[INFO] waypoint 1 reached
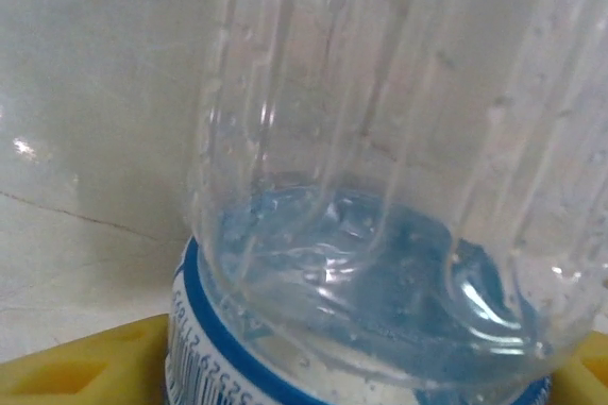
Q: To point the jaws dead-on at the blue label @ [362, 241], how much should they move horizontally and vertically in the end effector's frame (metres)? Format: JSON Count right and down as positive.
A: {"right_m": 0.005, "down_m": -0.022}
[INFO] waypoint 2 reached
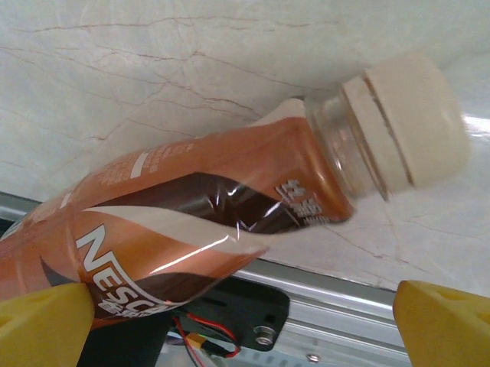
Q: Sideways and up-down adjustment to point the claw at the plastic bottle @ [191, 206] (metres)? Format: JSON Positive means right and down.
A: {"right_m": -0.013, "down_m": -0.034}
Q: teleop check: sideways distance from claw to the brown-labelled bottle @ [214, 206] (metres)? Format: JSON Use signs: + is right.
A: {"right_m": -0.007}
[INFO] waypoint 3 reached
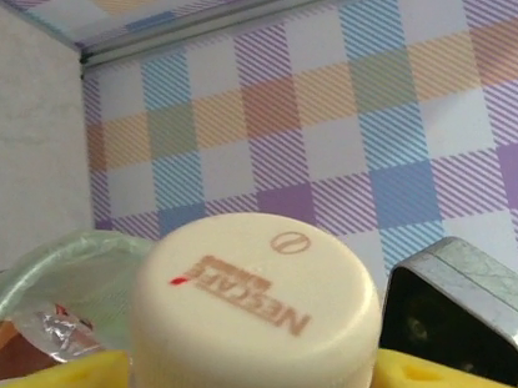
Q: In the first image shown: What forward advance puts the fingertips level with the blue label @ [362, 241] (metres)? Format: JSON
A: {"value_m": 0.005}
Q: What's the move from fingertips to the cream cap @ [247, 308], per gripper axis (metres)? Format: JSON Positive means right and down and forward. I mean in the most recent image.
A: {"right_m": 0.000, "down_m": -0.031, "forward_m": -0.017}
